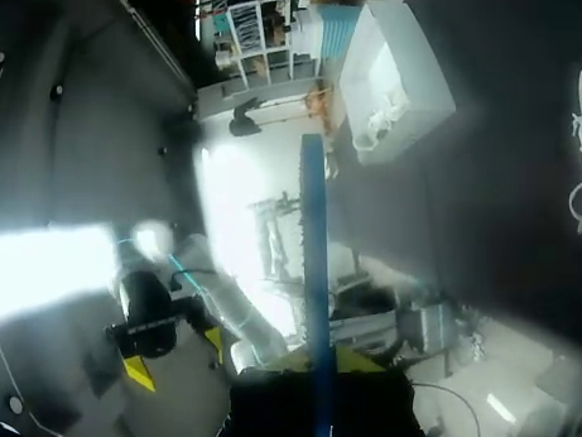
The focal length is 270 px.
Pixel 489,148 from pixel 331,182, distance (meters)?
Roughly 1.60 metres.

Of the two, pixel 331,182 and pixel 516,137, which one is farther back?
Pixel 331,182.

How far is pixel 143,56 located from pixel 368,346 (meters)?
Roughly 4.85 metres.

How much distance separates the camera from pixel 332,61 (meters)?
Roughly 3.70 metres.

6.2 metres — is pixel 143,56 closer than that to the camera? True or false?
True.

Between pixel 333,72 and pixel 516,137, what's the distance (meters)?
Roughly 4.22 metres.

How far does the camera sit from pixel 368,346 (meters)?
Roughly 2.12 metres.

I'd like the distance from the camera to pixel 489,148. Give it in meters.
Roughly 0.32 metres.

